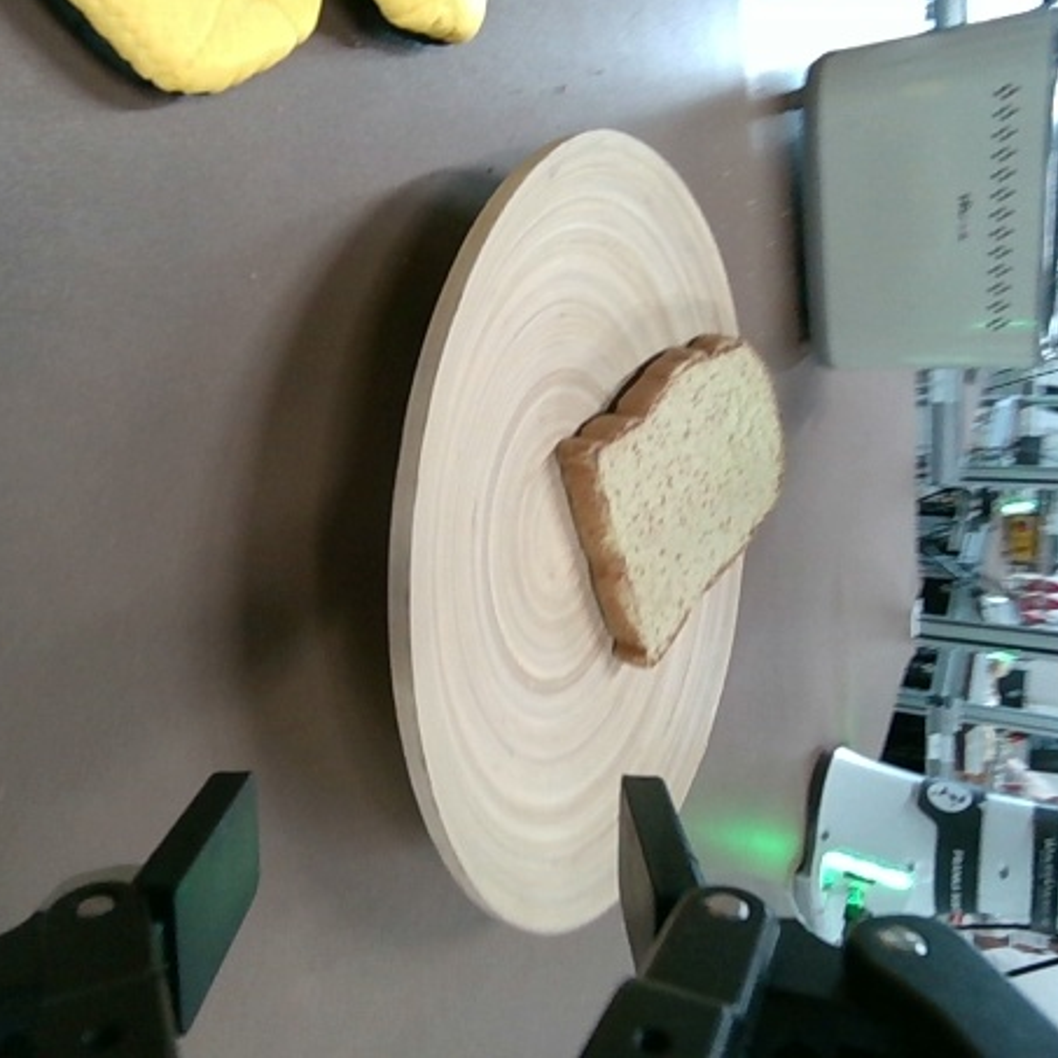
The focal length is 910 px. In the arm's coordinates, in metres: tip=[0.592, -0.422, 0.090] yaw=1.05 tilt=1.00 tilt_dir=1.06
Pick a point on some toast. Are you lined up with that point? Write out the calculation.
Toast: pixel (673, 498)
Where the gripper would land if it went straight down: (117, 756)
Offset right in the picture ≈ 0.258 m
Offset up in the picture ≈ 0.044 m
Picture right, in the arm's axes = (cos(yaw), sin(yaw)) = (cos(1.05), sin(1.05)) = (0.498, 0.867)
Picture up, in the arm's axes = (-sin(yaw), cos(yaw)) = (-0.867, 0.498)
Move = offset right * picture right + offset up * picture up = 0.258 * (0.498, 0.867) + 0.044 * (-0.867, 0.498) = (0.090, 0.246) m
Goal = tip + move = (0.592, -0.422) + (0.090, 0.246) = (0.682, -0.176) m
Length of the move = sqrt(0.090^2 + 0.246^2) = 0.262 m
Lined up (within 0.02 m)? 0.262 >= 0.02, so no
